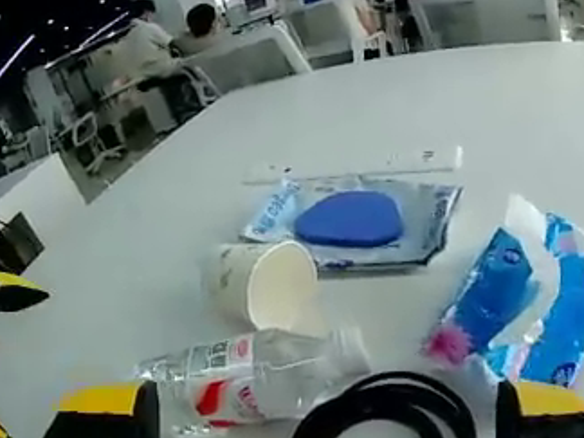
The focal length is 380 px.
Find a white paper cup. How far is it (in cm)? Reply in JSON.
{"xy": [260, 285], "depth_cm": 29.3}
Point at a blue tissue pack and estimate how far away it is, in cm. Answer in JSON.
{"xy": [521, 316], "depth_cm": 19.1}
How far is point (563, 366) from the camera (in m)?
0.187
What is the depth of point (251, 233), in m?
0.396
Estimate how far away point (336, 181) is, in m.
0.447
